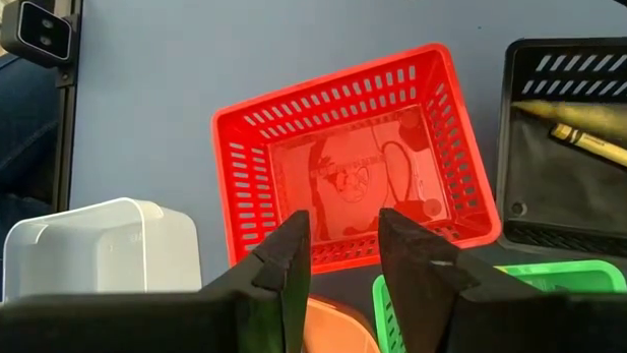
From this vantage point, how far off is the red tray seen at (x=342, y=185)?
Options: 2.5 in | 3.9 in | 6.1 in | 9.6 in
-> 9.6 in
Any idea how far the surface at (x=164, y=91) is from the red tray seen at (x=342, y=185)?
Options: 4.0 in | 2.1 in | 7.6 in
-> 7.6 in
Where along the depth axis is the surface at (x=364, y=158), counting from the camera?
Options: 17.1 in | 9.5 in | 30.7 in | 55.1 in
-> 9.5 in
